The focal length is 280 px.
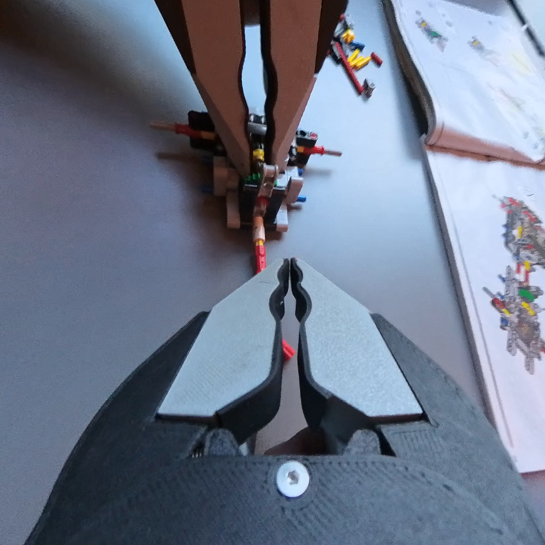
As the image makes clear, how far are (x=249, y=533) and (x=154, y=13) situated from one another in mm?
348

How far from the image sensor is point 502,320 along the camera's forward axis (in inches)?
7.57

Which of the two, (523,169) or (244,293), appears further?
(523,169)

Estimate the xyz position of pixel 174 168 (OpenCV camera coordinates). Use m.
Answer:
(-0.066, -0.070, 0.200)

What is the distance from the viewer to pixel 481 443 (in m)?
0.054

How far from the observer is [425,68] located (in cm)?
28.0

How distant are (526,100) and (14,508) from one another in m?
0.519

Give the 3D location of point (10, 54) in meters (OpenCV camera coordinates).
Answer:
(-0.177, -0.148, 0.213)

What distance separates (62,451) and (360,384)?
0.473 ft

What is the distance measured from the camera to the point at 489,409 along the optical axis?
0.548ft

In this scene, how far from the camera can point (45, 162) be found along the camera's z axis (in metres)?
0.186

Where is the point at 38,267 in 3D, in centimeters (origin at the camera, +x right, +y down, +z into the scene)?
(-12.6, -0.2, 16.1)

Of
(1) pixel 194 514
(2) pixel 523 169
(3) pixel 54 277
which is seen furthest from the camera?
(2) pixel 523 169

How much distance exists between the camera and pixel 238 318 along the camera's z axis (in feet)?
0.307

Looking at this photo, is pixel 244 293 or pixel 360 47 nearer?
pixel 244 293

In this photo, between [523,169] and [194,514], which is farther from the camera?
[523,169]

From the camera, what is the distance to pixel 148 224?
0.594ft

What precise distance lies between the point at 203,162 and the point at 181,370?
16.9 cm

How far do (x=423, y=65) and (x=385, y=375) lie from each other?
33.6 cm

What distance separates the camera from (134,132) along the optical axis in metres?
0.206

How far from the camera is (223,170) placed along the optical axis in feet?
0.582

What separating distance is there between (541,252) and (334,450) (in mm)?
244

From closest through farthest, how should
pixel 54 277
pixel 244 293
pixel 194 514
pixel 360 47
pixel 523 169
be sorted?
pixel 194 514 → pixel 244 293 → pixel 54 277 → pixel 523 169 → pixel 360 47
